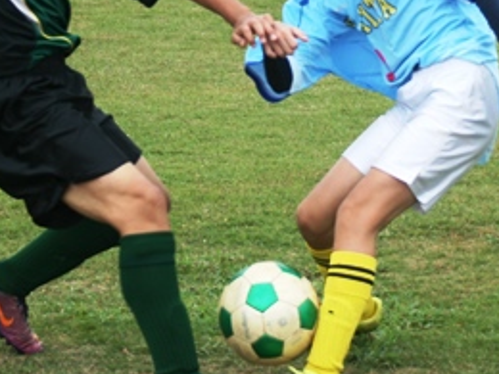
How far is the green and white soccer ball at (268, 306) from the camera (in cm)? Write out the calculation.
Edges: (268, 260), (268, 364)
Physical size ~ 27.6 cm
Apparent size = 364 - 260 = 104 px
Focal length ~ 1560 px
Distance from the camera = focal length * physical size / apparent size = 1560 * 27.6 / 104 = 414.0 cm
